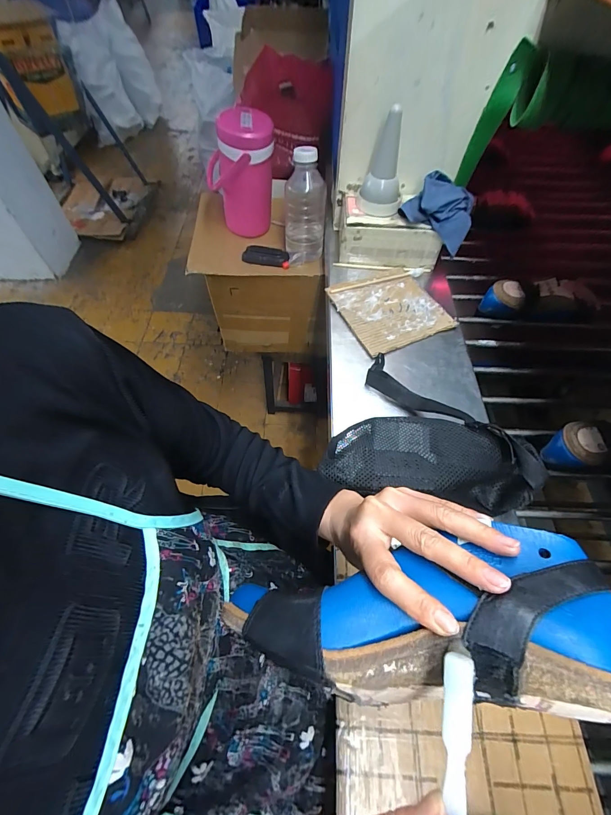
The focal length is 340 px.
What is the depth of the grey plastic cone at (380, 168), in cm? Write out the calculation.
Edge pixels: (392, 105), (389, 217)
Actual size ≈ 19.3 cm
Size in the image = √((392 − 389)² + (217 − 105)²) = 112 px
Depth = focal length × actual size / size in the image = 340 × 19.3 / 112 = 58.6 cm
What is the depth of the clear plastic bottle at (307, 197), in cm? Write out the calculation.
Edge pixels: (304, 145), (304, 263)
Actual size ≈ 25.9 cm
Size in the image = 263 − 145 = 118 px
Depth = focal length × actual size / size in the image = 340 × 25.9 / 118 = 74.6 cm
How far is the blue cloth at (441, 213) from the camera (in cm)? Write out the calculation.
Edge pixels: (401, 205), (458, 250)
Actual size ≈ 13.4 cm
Size in the image = √((458 − 401)² + (250 − 205)²) = 73 px
Depth = focal length × actual size / size in the image = 340 × 13.4 / 73 = 62.4 cm
